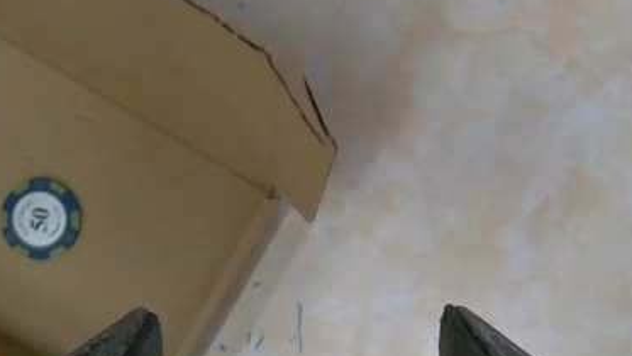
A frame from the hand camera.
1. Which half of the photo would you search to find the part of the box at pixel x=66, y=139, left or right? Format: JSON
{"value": "left"}
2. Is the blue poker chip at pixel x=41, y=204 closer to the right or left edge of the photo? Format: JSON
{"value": "left"}
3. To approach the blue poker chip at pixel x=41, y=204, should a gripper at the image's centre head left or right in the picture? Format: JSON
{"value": "left"}
